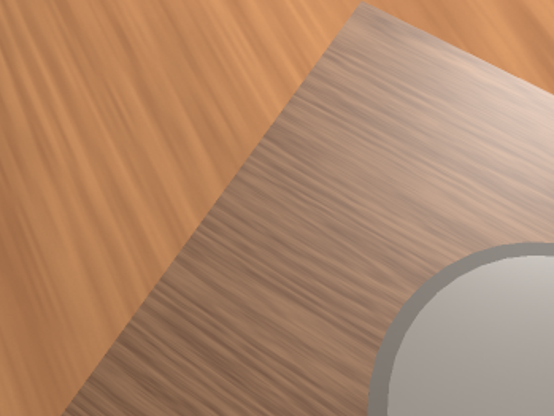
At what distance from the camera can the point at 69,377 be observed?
0.305m

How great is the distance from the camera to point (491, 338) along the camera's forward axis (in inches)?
6.43

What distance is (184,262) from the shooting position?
310mm

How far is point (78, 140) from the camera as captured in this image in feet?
1.102
